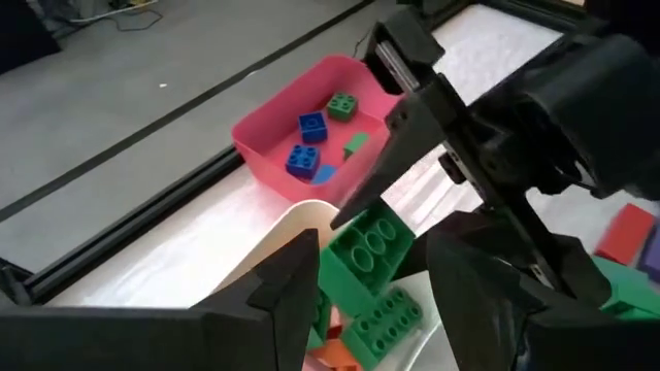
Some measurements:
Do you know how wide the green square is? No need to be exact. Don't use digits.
Four centimetres.

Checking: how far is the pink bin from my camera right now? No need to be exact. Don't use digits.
Thirty-nine centimetres.

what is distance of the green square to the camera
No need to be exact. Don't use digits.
Forty-three centimetres.

